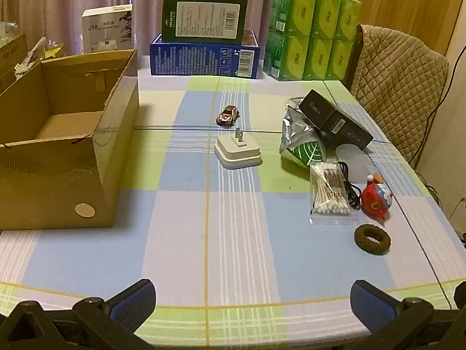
If you swept your gaze across the photo from one side edge to the other, which edge, right or left, should you start from to reach the red round toy @ column 377, row 202 as late as possible?
Left.

Was the camera aimed too far left to have the red round toy @ column 377, row 202 centred?
Yes.

If only the right half of the picture were blacked out, would the open cardboard box @ column 42, row 145 be mostly blacked out too?
No.

